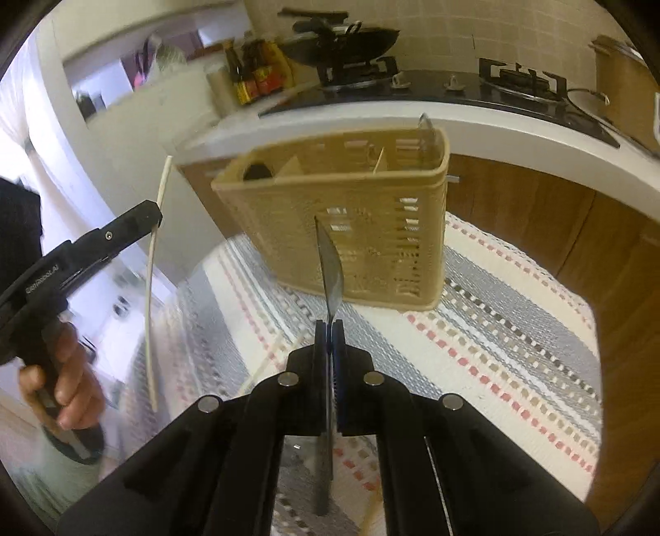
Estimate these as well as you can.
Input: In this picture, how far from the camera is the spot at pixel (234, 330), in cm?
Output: Roughly 27.5 centimeters.
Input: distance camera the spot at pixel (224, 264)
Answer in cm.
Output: Roughly 35.6 centimeters.
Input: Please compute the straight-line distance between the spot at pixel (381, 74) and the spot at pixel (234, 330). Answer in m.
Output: Roughly 0.620 meters.
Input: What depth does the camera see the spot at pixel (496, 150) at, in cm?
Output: Roughly 24.7 centimeters.
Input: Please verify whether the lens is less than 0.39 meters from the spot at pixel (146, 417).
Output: Yes.
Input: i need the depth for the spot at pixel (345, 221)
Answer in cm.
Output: Roughly 16.8 centimeters.
